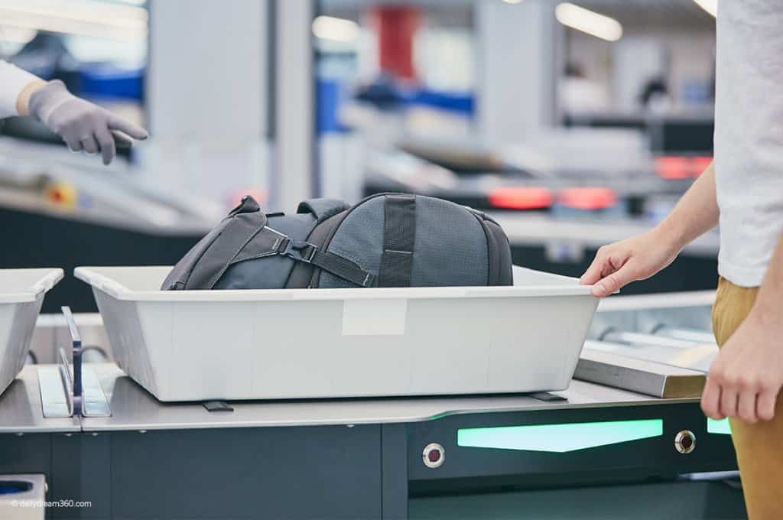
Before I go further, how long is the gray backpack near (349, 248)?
around 0.47 meters

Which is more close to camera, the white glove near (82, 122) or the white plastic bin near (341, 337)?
the white plastic bin

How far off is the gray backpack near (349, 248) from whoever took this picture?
around 2.22 meters

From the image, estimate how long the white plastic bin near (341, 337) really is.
around 0.65 meters

